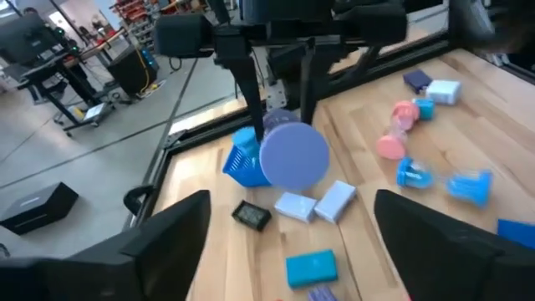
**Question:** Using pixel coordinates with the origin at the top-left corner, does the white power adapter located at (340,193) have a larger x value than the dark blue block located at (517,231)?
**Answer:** no

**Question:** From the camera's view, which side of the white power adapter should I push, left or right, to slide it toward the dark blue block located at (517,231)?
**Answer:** left

